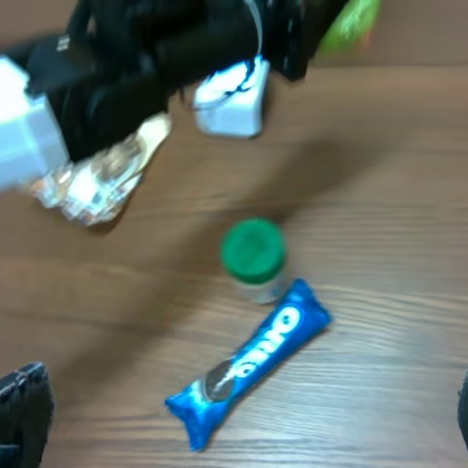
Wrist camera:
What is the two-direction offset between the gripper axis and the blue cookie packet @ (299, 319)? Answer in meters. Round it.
Move the gripper 0.05 meters right and 0.19 meters down.
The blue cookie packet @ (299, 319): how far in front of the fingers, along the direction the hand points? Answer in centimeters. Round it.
I'd say 28 centimeters.
